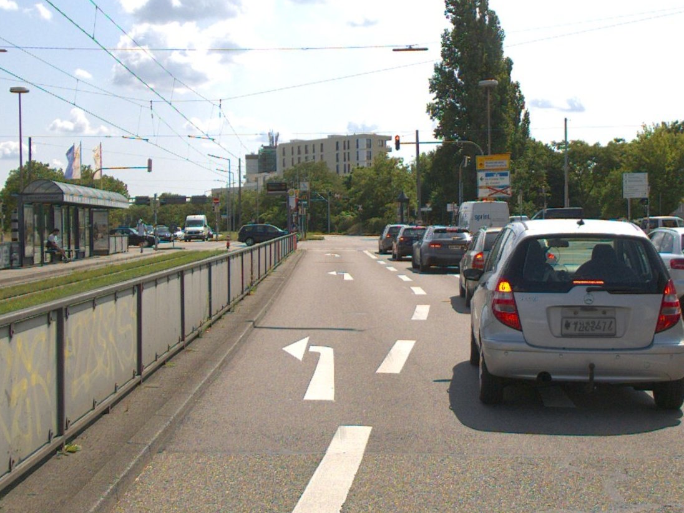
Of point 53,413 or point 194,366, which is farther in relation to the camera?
point 194,366

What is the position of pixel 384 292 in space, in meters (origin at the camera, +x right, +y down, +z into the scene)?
(0.96, 0.78, 23.08)

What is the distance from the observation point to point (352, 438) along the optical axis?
7318mm

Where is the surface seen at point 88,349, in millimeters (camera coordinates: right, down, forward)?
(-1765, 612, 7048)

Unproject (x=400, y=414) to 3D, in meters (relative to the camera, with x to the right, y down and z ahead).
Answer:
(0.48, 1.23, 8.26)

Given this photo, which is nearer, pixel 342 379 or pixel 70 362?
pixel 70 362

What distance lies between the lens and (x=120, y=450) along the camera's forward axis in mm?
6565

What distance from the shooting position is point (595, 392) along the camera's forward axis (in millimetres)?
8125

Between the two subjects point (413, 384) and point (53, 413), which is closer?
point (53, 413)

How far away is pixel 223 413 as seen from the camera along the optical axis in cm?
821

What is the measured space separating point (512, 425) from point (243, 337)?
5.79 metres

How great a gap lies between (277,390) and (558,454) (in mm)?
3174

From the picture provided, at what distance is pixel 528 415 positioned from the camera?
8.37 metres

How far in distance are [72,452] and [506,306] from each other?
11.9 feet

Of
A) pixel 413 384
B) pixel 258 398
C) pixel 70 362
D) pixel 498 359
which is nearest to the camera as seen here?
pixel 70 362

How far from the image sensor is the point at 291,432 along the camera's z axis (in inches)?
297

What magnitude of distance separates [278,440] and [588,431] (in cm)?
237

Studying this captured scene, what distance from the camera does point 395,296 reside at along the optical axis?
2162 centimetres

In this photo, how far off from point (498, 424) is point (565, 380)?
0.66 m

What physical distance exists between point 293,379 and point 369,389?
0.91 m

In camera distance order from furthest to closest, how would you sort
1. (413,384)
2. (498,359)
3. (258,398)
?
(413,384)
(258,398)
(498,359)

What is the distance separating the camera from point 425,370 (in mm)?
10759

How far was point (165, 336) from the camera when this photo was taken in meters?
10.2
